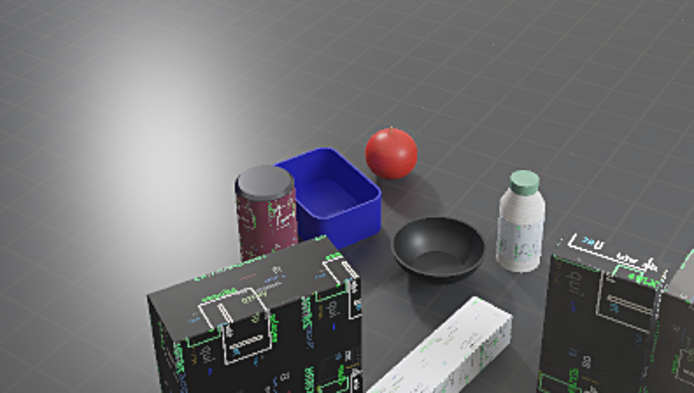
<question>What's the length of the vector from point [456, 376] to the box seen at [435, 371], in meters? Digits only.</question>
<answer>0.025</answer>
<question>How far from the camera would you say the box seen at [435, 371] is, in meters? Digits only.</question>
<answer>1.074</answer>
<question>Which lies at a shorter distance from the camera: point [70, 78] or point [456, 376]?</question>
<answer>point [456, 376]</answer>
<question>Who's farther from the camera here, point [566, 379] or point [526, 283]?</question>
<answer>point [526, 283]</answer>
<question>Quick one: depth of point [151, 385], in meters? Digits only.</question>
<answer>1.112</answer>
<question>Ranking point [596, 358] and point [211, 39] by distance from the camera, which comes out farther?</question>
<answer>point [211, 39]</answer>
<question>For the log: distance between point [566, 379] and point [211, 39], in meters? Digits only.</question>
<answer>0.874</answer>
